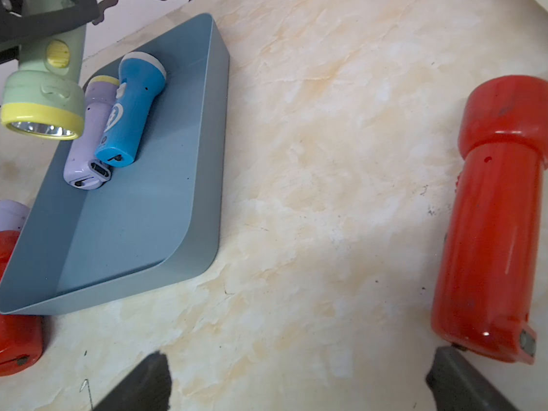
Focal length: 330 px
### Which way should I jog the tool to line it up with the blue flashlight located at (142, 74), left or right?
Left, as far as I can tell.

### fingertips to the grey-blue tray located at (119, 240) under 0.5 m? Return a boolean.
true

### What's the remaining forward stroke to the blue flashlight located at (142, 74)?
Approximately 0.301 m.

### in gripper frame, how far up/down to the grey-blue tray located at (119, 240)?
You'd move 0.083 m down.

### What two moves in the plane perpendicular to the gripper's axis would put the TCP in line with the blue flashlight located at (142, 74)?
Shift 0.175 m left and 0.032 m up.

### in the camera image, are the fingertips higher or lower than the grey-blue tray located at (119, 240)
In the camera image, the fingertips appear lower than the grey-blue tray located at (119, 240).

